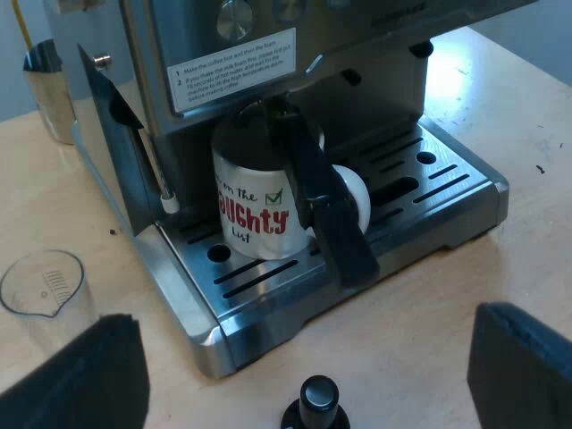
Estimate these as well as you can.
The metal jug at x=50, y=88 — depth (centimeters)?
around 54.8 centimeters

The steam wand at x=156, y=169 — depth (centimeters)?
around 39.5 centimeters

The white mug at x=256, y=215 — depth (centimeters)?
around 38.6 centimeters

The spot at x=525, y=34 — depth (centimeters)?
around 145.7 centimeters

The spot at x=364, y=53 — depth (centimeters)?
around 30.4 centimeters

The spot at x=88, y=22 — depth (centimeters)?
around 29.2 centimeters

